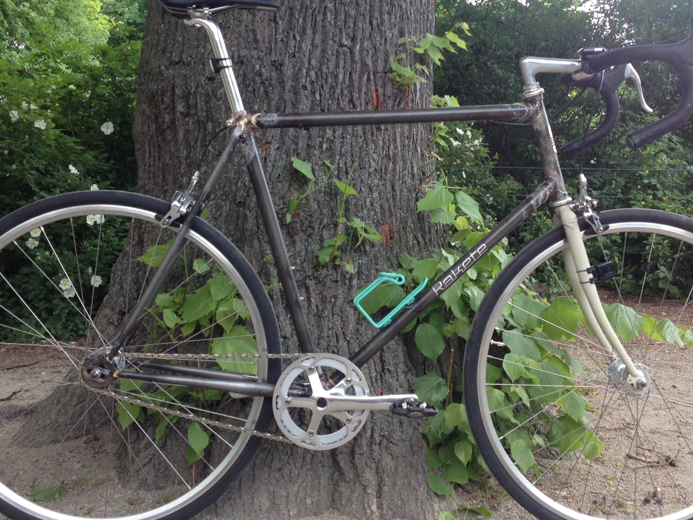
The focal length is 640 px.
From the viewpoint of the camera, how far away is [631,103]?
6.75 metres

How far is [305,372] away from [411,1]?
142 cm

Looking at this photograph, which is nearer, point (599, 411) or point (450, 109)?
point (450, 109)

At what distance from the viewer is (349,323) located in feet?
7.48

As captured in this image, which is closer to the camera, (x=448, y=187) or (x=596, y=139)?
(x=596, y=139)

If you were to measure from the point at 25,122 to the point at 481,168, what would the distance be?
3.79 meters

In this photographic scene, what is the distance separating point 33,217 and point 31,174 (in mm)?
2677

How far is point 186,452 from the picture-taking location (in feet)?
7.41

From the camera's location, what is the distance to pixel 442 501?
7.29ft

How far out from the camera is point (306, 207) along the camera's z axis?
2.27 m

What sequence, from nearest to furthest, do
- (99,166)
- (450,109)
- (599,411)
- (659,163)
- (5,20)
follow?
(450,109), (599,411), (99,166), (659,163), (5,20)

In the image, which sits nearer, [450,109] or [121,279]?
[450,109]

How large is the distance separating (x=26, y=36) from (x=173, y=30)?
1133 centimetres

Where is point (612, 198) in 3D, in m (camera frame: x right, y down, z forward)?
(2.58, -0.60, 6.17)

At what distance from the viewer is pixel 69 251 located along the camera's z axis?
452 centimetres

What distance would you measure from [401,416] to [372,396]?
318 millimetres

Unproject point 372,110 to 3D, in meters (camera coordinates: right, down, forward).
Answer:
(0.08, -0.47, 2.03)

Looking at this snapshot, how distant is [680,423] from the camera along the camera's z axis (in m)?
2.89

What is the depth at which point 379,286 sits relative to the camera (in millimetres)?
2213

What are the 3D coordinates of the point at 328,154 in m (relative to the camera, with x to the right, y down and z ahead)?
(-0.06, -0.38, 2.29)

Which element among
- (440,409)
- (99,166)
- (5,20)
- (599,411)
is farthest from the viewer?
(5,20)

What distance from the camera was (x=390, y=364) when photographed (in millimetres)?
2319

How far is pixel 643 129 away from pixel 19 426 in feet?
9.10
